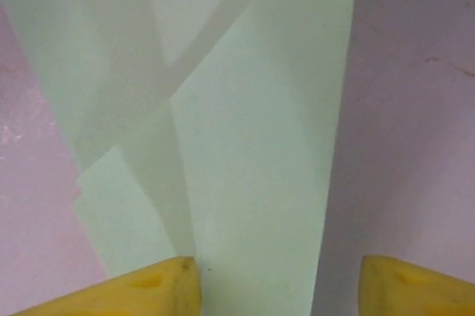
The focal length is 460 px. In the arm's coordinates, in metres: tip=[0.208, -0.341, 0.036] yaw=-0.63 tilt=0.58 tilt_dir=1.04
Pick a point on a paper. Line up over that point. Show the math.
Paper: pixel (246, 158)
Spot straight below the gripper: (283, 261)
Gap right in the picture: about -0.009 m
Gap up in the picture: about 0.026 m
Picture right, in the arm's axes = (cos(yaw), sin(yaw)) = (cos(-0.63), sin(-0.63)) = (0.808, -0.589)
Picture up, in the arm's axes = (-sin(yaw), cos(yaw)) = (0.589, 0.808)
Move = gap right * picture right + gap up * picture up = -0.009 * (0.808, -0.589) + 0.026 * (0.589, 0.808) = (0.008, 0.026) m
Target = tip + move = (0.208, -0.341) + (0.008, 0.026) = (0.216, -0.315) m
Length of the move = sqrt(0.008^2 + 0.026^2) = 0.027 m
Already lined up (within 0.02 m)? 0.027 >= 0.02, so no
